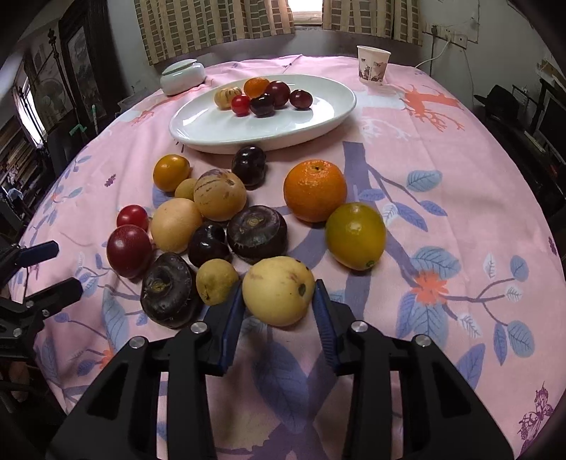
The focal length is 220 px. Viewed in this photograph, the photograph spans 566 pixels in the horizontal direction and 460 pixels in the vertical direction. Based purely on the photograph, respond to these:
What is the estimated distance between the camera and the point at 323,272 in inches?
5.38

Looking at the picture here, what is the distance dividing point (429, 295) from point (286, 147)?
0.629ft

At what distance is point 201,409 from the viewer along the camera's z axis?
0.130ft

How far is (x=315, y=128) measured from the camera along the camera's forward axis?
0.610ft

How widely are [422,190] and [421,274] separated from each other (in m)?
0.086

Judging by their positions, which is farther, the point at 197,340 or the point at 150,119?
the point at 150,119

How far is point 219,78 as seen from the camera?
0.471 metres

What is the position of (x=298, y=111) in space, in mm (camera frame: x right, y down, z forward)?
(25, -165, 268)

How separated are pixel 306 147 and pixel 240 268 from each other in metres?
0.148

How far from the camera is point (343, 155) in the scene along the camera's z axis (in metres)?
0.207

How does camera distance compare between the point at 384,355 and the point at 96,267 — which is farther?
the point at 96,267

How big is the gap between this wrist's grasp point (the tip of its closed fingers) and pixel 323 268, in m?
0.031

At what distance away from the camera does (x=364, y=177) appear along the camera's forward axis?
18.4 cm

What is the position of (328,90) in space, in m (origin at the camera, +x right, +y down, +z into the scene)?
(0.074, -0.217, 0.280)

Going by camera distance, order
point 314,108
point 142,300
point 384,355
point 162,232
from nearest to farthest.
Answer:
point 384,355
point 142,300
point 162,232
point 314,108

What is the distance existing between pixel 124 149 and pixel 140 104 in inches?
12.33

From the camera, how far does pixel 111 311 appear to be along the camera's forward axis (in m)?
0.125

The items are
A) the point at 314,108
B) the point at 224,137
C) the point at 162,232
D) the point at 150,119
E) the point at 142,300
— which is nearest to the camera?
the point at 142,300

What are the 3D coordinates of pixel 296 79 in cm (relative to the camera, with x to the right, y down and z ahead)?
(2.9, -26.5, 31.4)

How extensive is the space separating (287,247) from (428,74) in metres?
1.233

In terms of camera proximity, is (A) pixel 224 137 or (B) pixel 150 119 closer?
(A) pixel 224 137

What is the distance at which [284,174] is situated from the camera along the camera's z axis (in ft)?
0.644

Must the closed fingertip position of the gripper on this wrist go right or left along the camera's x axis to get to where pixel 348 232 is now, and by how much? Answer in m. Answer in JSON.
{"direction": "right", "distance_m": 0.038}

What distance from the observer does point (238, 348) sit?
4.41 inches

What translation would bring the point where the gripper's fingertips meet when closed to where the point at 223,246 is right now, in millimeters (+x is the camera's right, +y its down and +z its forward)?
(-38, -26, 9)

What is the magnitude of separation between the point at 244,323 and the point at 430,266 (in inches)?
5.06

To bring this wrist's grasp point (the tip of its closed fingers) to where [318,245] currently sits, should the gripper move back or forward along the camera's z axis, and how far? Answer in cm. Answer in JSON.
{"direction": "forward", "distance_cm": 2.0}
